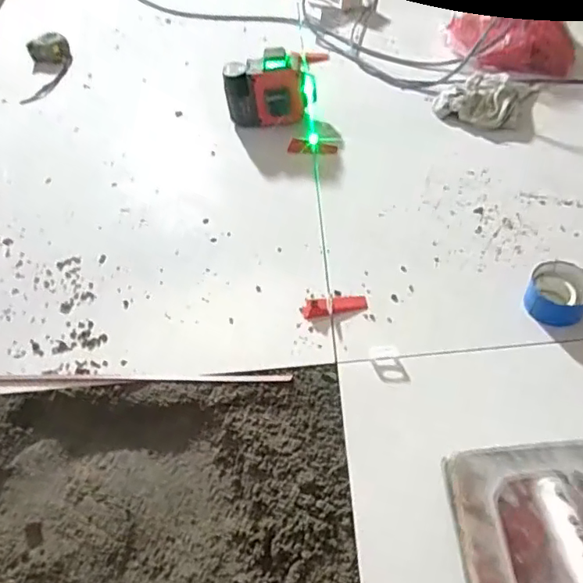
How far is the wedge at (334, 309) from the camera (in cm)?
72.8
